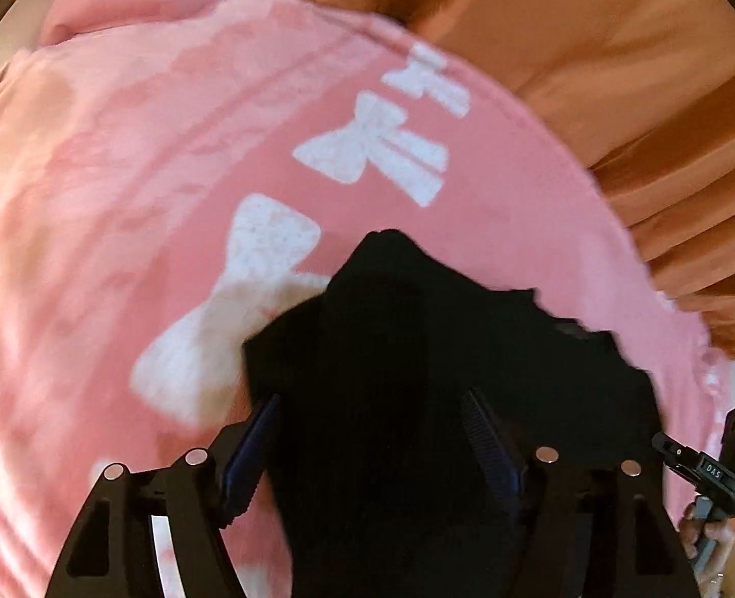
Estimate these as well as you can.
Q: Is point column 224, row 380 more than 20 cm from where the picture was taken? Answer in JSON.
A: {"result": false}
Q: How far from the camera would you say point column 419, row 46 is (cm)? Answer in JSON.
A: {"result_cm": 25.6}
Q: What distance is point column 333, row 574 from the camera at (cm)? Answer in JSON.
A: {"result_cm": 10.0}
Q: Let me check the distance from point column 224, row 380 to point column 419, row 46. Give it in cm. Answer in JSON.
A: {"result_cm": 35.7}
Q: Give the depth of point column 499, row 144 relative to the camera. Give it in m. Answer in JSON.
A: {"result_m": 0.277}
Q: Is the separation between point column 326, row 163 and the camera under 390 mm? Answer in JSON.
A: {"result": true}
